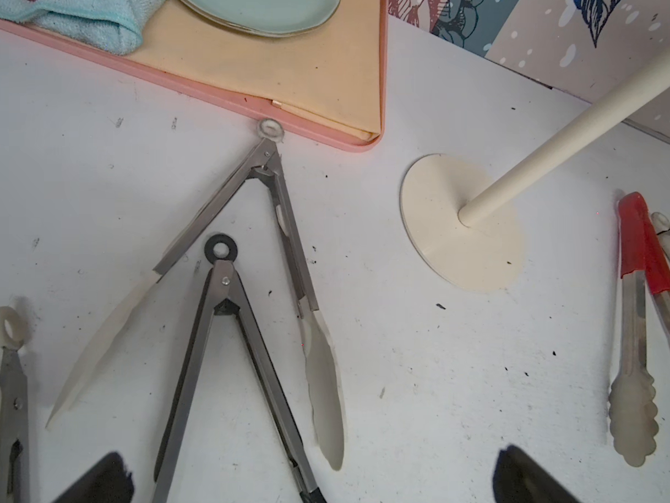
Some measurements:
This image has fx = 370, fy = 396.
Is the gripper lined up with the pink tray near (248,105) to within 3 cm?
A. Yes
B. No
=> B
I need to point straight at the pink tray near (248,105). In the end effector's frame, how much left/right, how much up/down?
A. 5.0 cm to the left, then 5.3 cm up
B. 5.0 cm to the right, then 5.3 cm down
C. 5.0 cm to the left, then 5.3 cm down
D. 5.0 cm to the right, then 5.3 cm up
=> A
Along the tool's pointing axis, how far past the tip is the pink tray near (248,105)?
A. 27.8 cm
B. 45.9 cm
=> A
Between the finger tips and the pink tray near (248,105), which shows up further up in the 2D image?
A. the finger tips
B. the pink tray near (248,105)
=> B
